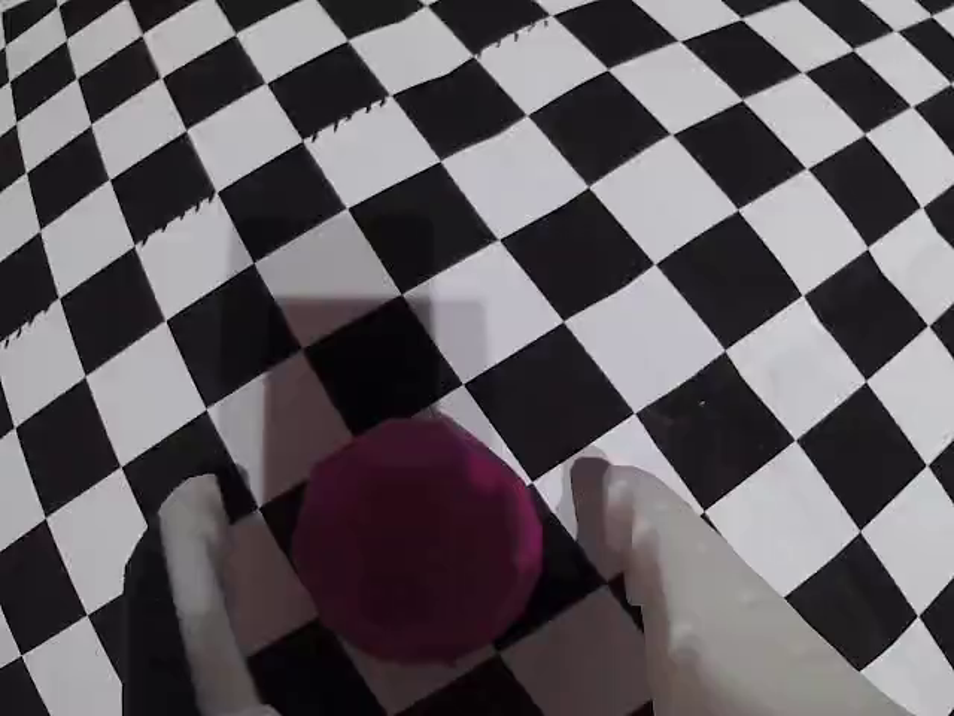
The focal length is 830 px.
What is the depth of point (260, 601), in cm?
12.0
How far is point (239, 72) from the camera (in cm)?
16.1
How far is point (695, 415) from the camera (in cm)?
13.5
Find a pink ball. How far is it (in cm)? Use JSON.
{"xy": [419, 540], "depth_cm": 9.7}
